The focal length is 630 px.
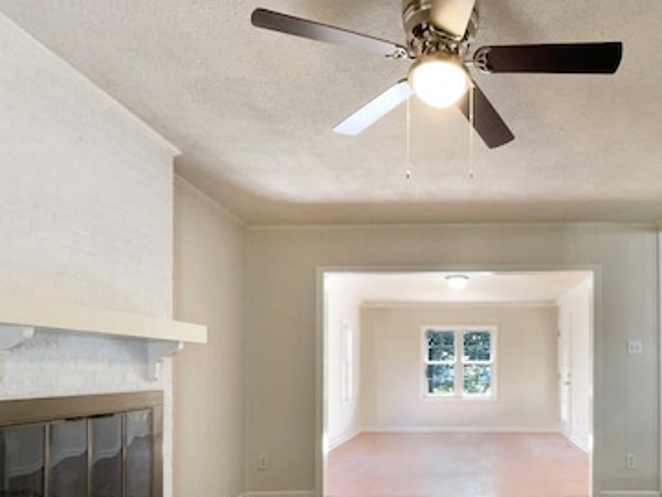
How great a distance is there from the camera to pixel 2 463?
2349 mm

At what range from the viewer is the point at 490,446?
28.2ft

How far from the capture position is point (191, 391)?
4463mm

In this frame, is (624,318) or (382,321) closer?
(624,318)

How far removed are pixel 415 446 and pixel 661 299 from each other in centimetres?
468

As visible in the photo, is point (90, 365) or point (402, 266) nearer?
point (90, 365)

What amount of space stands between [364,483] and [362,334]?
5051 millimetres

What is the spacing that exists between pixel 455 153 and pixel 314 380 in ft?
8.71

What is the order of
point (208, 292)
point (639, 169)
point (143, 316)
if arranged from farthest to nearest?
point (208, 292) > point (639, 169) > point (143, 316)

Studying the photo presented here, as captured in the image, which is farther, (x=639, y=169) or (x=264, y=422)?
(x=264, y=422)

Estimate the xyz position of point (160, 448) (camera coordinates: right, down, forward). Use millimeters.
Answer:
(-921, 1101, 3475)

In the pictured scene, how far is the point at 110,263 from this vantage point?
313 centimetres

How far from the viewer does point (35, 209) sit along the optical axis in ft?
8.69

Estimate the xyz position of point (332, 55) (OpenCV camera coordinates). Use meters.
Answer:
(0.02, -0.75, 2.60)

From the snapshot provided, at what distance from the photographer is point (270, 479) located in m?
5.40

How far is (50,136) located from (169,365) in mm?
1415

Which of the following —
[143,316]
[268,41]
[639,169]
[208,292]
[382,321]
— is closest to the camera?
[268,41]

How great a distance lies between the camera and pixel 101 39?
2.63 metres

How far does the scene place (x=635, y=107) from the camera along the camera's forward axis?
291cm

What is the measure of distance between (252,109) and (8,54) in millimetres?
1011

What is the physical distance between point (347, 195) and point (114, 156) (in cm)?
185

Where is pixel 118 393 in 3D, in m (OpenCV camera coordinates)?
(-1.01, 0.71, 3.12)

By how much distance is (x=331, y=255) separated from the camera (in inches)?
222
